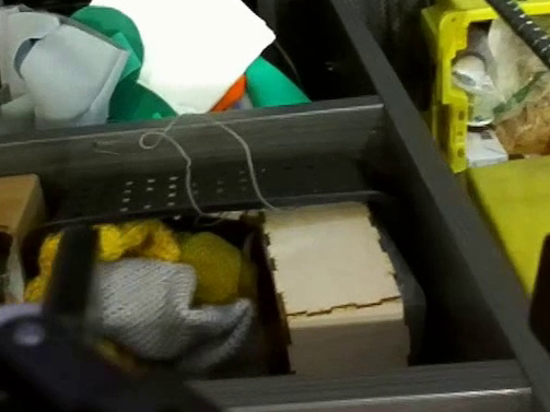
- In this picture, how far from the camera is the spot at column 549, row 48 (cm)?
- Its depth is about 91.9 centimeters.
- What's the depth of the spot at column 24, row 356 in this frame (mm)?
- It's 107 millimeters away.
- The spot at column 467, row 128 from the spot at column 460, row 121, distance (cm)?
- About 3.2 centimeters, straight-line.
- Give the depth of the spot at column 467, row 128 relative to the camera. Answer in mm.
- Roughly 1378 millimeters.
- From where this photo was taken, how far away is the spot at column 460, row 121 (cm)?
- Looks like 135.1 centimeters.
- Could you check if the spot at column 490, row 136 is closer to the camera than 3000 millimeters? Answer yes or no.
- Yes
